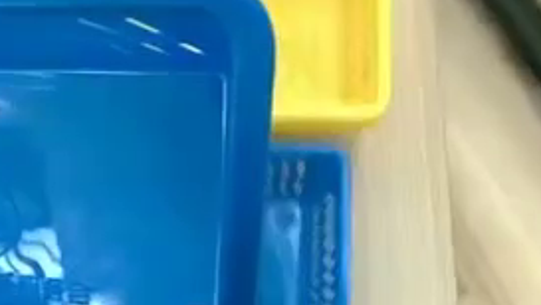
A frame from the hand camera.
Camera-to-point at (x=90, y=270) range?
7 inches
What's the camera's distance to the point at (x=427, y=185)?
14 inches
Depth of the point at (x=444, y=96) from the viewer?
16 inches
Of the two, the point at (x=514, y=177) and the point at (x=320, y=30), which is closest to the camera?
The point at (x=320, y=30)
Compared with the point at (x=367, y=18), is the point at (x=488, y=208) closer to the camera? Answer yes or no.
No
